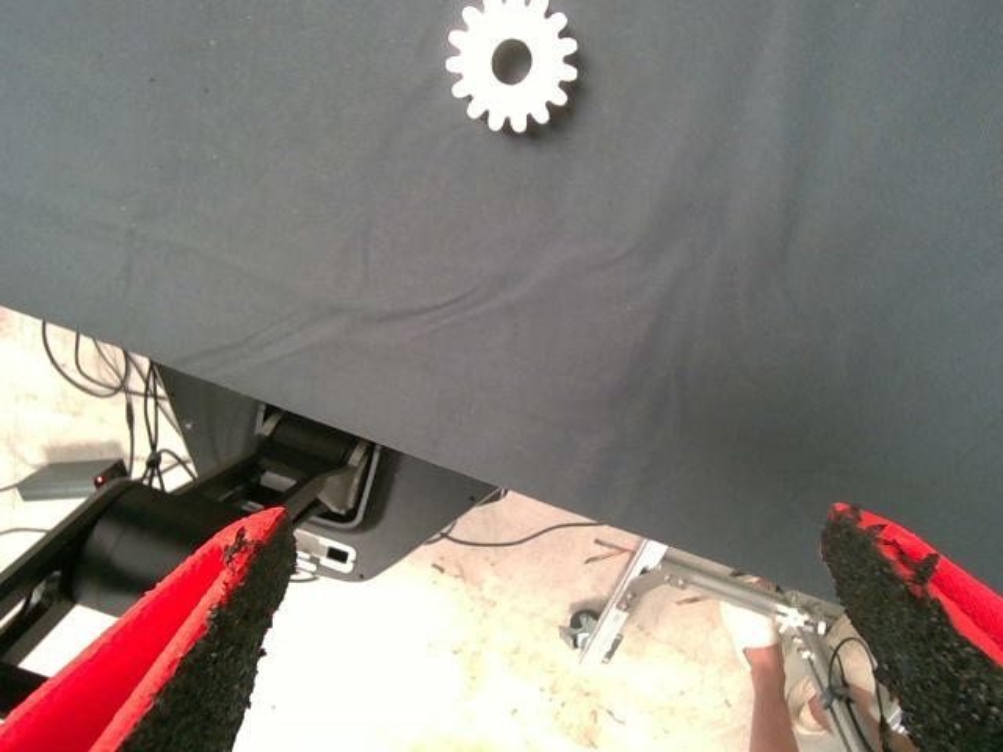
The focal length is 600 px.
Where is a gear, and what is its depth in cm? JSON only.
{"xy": [506, 22], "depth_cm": 22.5}
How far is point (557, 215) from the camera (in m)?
0.27
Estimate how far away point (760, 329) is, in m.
0.28
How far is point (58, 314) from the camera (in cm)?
30.3
